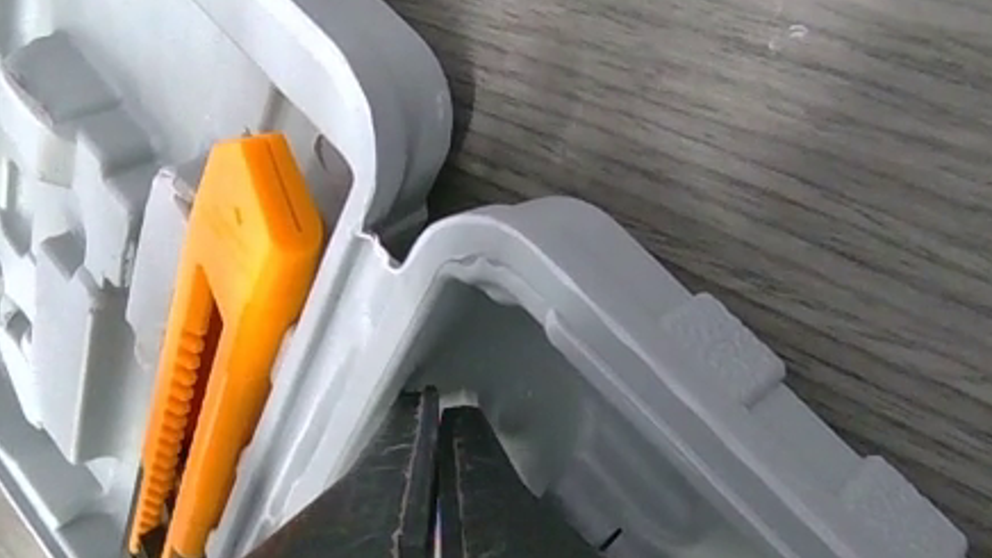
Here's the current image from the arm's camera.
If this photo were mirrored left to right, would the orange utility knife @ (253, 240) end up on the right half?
Yes

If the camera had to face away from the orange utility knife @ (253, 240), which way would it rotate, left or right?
Right

